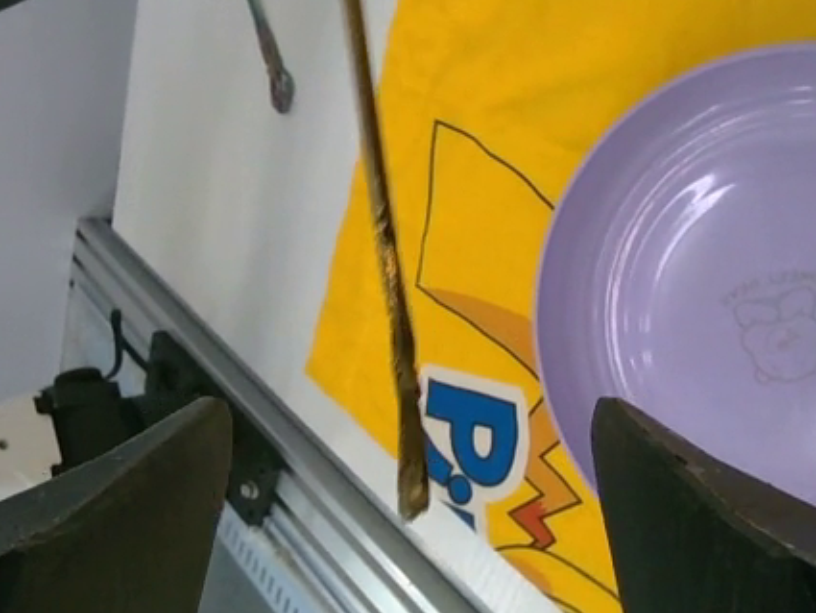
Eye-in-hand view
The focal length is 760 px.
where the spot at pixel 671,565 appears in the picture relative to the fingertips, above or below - below
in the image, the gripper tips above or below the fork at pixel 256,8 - below
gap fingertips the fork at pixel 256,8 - 440 millimeters
